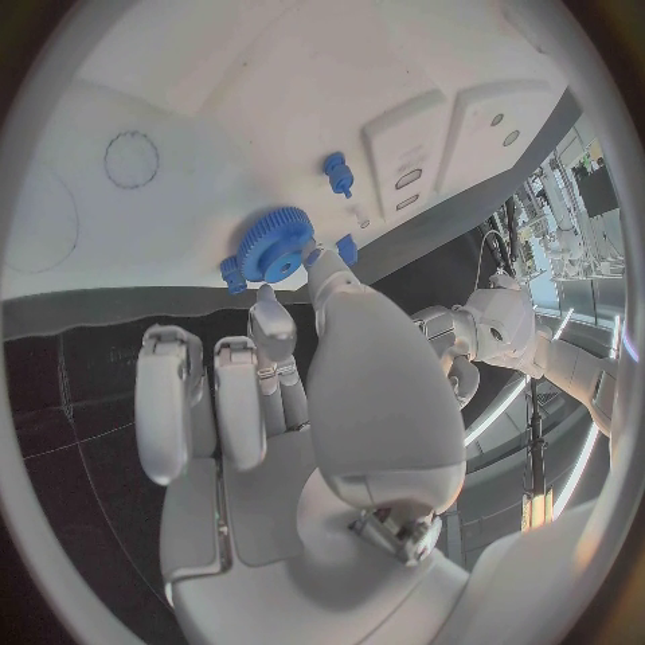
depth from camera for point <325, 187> 11.0 centimeters
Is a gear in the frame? yes
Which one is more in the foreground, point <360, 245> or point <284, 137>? point <284, 137>
